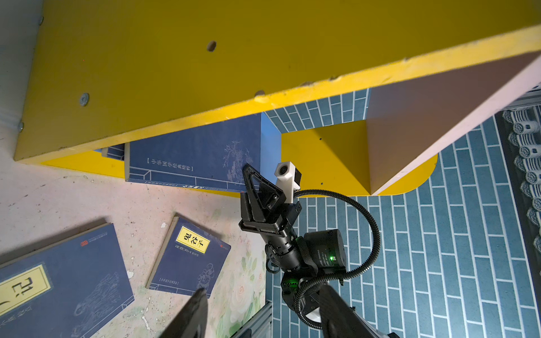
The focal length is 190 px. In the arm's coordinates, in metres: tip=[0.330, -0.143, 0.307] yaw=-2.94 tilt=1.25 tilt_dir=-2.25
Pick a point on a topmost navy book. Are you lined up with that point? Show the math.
Topmost navy book: pixel (200, 157)
Where the gripper would land if lowered straight down: (11, 256)
Gap right in the picture ≈ 0.076 m
Gap up in the picture ≈ 0.103 m
Picture right, in the arm's axes = (cos(yaw), sin(yaw)) = (cos(-2.94), sin(-2.94)) = (-0.980, -0.200)
Picture up, in the arm's axes = (-sin(yaw), cos(yaw)) = (0.200, -0.980)
Move = gap right × picture right + gap up × picture up = 0.076 × (-0.980, -0.200) + 0.103 × (0.200, -0.980) = (-0.054, -0.116) m
Target = tip + move = (0.330, -0.143) + (-0.054, -0.116) = (0.276, -0.259) m
Distance to move = √((-0.054)² + (-0.116)²) = 0.128 m
Lined up (within 0.02 m)? 0.128 ≥ 0.02, so no
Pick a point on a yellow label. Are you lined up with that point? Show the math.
Yellow label: pixel (194, 241)
Where the gripper would land if lowered straight down: (11, 256)
Gap right in the picture ≈ 0.257 m
Gap up in the picture ≈ -0.007 m, after correcting for the viewing angle (in raw pixels, the point is above the landing spot)
Picture right, in the arm's axes = (cos(yaw), sin(yaw)) = (cos(-2.94), sin(-2.94)) = (-0.980, -0.200)
Picture up, in the arm's axes = (-sin(yaw), cos(yaw)) = (0.200, -0.980)
Move = gap right × picture right + gap up × picture up = 0.257 × (-0.980, -0.200) + (-0.007) × (0.200, -0.980) = (-0.253, -0.045) m
Target = tip + move = (0.330, -0.143) + (-0.253, -0.045) = (0.077, -0.188) m
Distance to move = √((-0.253)² + (-0.045)²) = 0.257 m
Lined up (within 0.02 m)? 0.257 ≥ 0.02, so no
